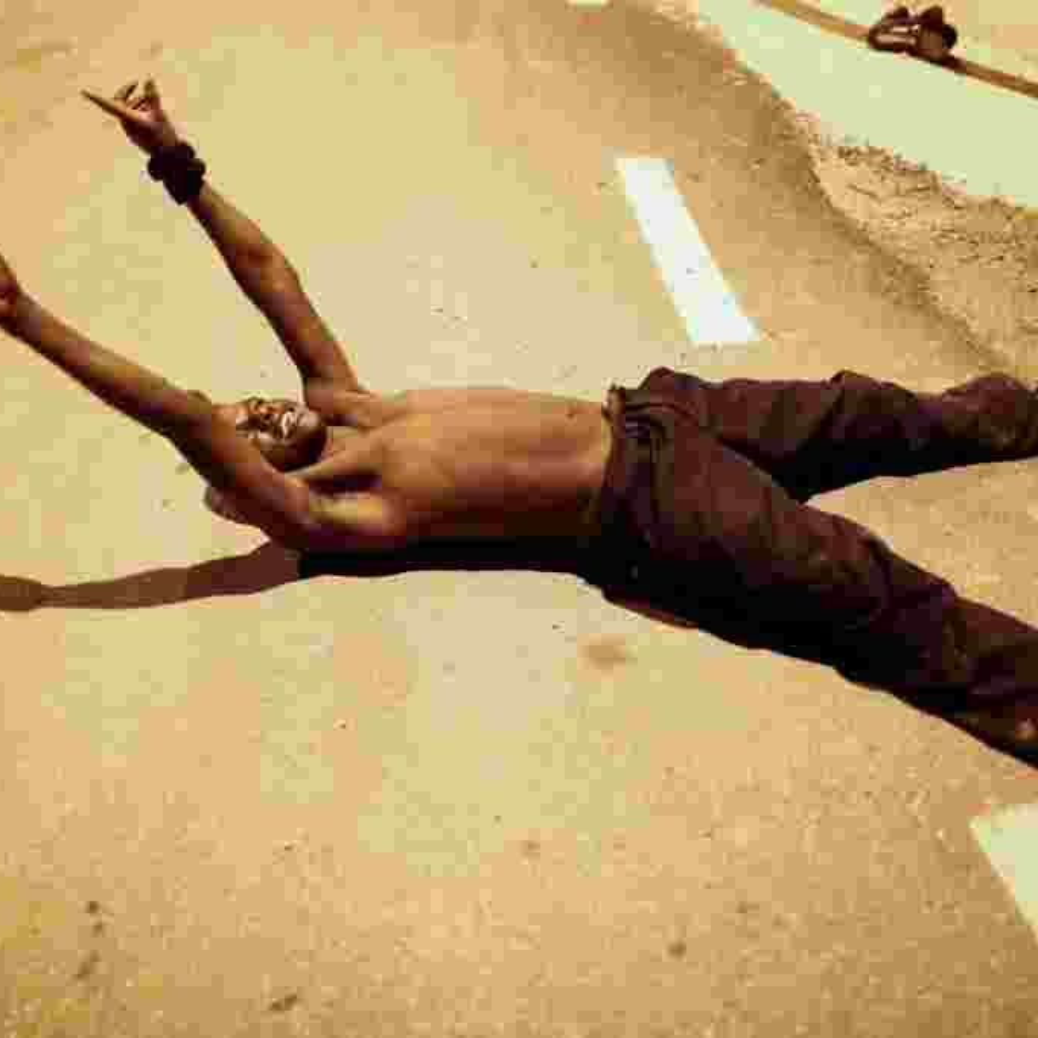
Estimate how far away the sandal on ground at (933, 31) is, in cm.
440.6
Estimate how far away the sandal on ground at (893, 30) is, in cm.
450.8
